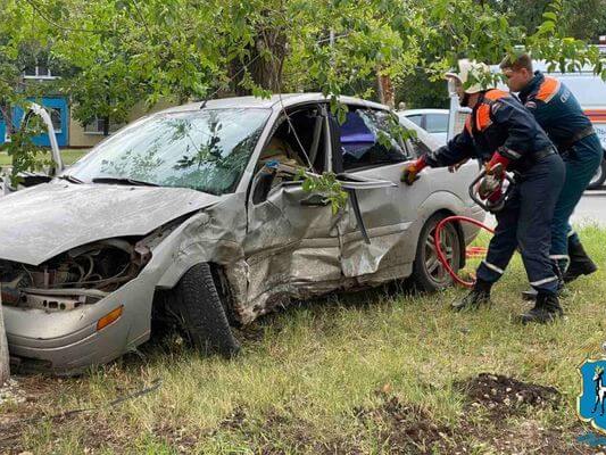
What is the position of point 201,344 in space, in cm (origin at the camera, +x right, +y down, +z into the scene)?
(-56, 64, 420)

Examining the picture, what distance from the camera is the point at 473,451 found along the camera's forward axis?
123 inches

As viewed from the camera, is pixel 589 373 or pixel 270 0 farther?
pixel 270 0

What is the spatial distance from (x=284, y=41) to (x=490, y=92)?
143cm

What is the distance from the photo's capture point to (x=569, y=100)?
5.71 m

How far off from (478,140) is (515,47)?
1648mm

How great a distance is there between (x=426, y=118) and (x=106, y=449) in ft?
47.2

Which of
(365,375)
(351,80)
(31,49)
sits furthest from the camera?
(31,49)

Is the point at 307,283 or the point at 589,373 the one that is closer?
the point at 589,373

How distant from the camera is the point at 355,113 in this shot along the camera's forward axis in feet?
18.7

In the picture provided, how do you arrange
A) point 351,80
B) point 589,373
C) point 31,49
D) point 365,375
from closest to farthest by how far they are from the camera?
1. point 589,373
2. point 365,375
3. point 351,80
4. point 31,49

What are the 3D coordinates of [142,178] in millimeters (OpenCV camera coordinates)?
(-997, -308, 4755)

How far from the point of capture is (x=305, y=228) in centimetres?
491

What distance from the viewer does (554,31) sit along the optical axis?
12.3 ft

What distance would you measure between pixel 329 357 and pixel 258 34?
1.88 meters

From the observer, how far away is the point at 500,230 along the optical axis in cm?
546

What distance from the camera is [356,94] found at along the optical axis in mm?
5918

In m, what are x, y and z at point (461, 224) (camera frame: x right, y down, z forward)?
(1.27, -0.02, 6.14)

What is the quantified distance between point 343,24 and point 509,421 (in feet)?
6.74

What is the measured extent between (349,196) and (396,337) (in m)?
1.01

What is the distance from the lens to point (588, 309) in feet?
17.7

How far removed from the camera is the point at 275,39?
4699 mm

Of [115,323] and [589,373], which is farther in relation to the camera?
[115,323]
